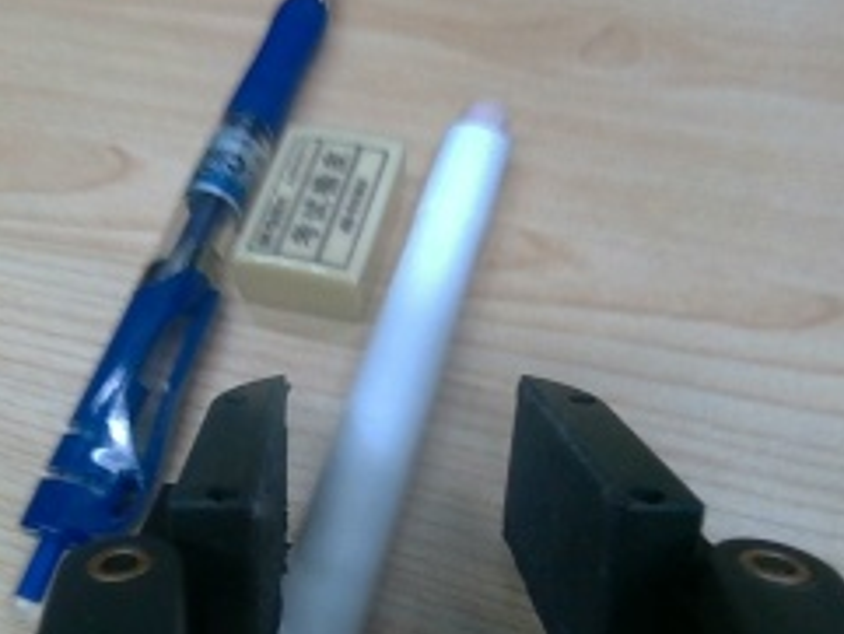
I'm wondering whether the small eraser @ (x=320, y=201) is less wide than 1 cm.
Nope
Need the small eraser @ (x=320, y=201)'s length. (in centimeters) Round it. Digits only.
3
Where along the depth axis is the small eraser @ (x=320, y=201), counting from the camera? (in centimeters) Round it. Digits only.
13
